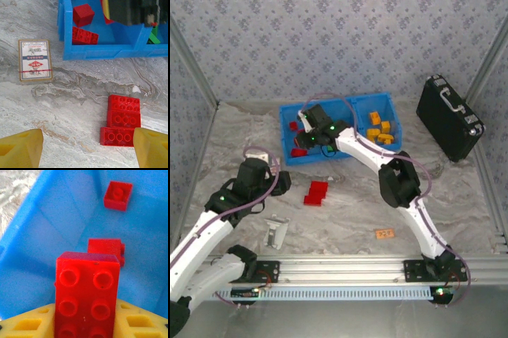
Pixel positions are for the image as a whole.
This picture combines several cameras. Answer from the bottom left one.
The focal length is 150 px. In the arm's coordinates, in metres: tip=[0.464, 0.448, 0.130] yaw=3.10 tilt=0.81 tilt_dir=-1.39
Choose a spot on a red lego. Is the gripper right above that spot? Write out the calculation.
Red lego: pixel (87, 292)
Spot straight below the gripper: (82, 309)
Gap right in the picture ≈ 0.008 m
Gap up in the picture ≈ 0.008 m
Picture right, in the arm's axes = (cos(yaw), sin(yaw)) = (cos(3.10), sin(3.10)) = (-0.999, 0.042)
Picture up, in the arm's axes = (-sin(yaw), cos(yaw)) = (-0.042, -0.999)
Move = gap right × picture right + gap up × picture up = 0.008 × (-0.999, 0.042) + 0.008 × (-0.042, -0.999) = (-0.008, -0.008) m
Goal = tip + move = (0.464, 0.448) + (-0.008, -0.008) = (0.456, 0.440) m
Distance to move = √((-0.008)² + (-0.008)²) = 0.011 m
Lined up (within 0.02 m)? 0.011 < 0.02, so yes
